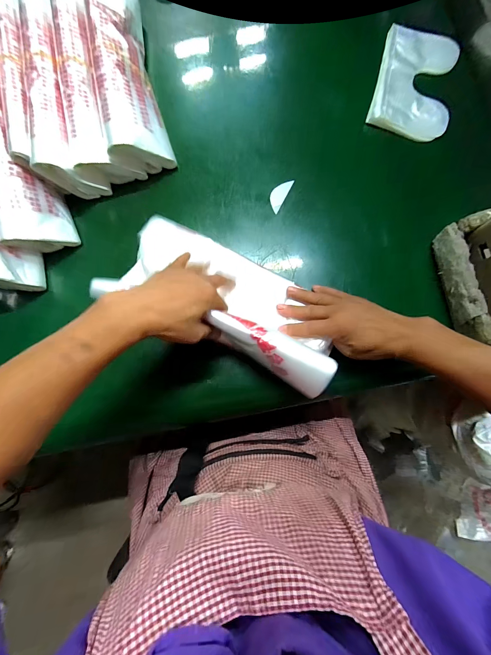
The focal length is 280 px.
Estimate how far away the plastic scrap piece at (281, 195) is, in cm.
42.4
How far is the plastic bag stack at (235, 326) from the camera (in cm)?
35.3
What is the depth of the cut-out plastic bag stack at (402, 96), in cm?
44.1
